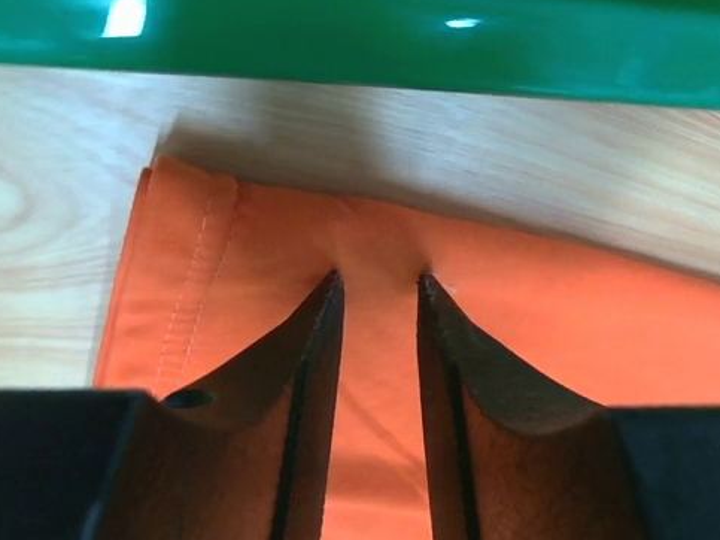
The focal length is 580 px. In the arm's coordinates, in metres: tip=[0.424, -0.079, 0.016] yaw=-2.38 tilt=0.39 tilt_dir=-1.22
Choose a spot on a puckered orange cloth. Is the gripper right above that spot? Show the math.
Puckered orange cloth: at (225, 254)
Spot straight below the gripper: (376, 283)
Error right in the picture: about -0.036 m
Error up in the picture: about 0.013 m
Picture right, in the arm's axes = (cos(yaw), sin(yaw)) = (cos(-2.38), sin(-2.38)) = (-0.724, -0.690)
Picture up, in the arm's axes = (-sin(yaw), cos(yaw)) = (0.690, -0.724)
Move = error right * picture right + error up * picture up = -0.036 * (-0.724, -0.690) + 0.013 * (0.690, -0.724) = (0.035, 0.015) m
Target = tip + move = (0.424, -0.079) + (0.035, 0.015) = (0.459, -0.064) m
Length of the move = sqrt(0.035^2 + 0.015^2) = 0.038 m
Lined up (within 0.02 m)? 0.038 >= 0.02, so no
